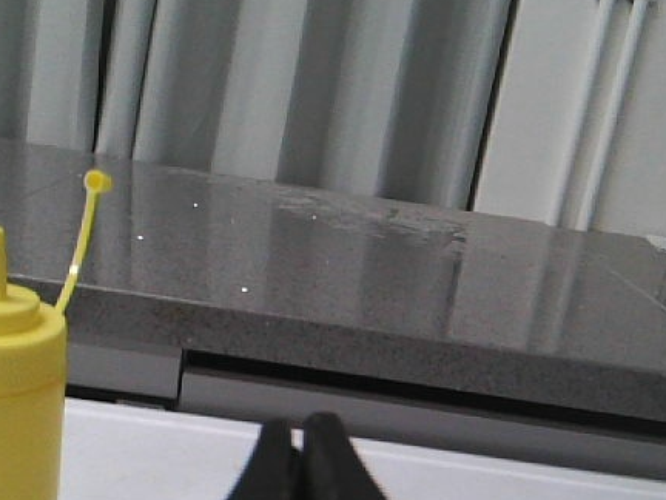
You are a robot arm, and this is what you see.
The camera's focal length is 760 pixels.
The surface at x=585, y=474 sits 61.0 centimeters from the camera.
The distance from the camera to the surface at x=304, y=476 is 9.3 centimeters.
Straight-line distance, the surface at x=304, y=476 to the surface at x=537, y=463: 57.4 centimeters.
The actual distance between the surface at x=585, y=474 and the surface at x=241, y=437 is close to 27.3 centimeters.
